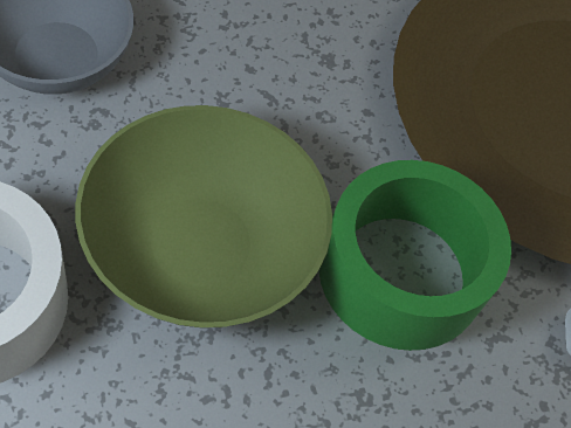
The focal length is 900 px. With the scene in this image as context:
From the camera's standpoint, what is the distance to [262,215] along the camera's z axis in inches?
21.75

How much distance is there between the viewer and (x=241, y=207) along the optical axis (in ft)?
1.824

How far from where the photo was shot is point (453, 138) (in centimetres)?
59.7

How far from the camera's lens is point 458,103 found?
0.617 m

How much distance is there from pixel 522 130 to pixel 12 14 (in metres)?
0.350

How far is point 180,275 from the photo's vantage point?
0.527 m

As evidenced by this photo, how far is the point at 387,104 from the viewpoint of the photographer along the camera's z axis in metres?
0.618

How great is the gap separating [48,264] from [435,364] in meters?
0.228

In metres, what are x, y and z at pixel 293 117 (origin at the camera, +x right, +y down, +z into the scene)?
(0.005, -0.064, 0.602)

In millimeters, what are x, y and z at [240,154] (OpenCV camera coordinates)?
(-28, -36, 556)

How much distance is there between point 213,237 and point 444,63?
8.26 inches

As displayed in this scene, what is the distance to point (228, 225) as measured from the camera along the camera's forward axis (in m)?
0.549

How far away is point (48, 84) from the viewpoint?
545mm

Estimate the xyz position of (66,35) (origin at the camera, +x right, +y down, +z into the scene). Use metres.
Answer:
(-0.149, -0.122, 0.606)

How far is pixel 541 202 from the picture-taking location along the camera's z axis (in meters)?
0.583
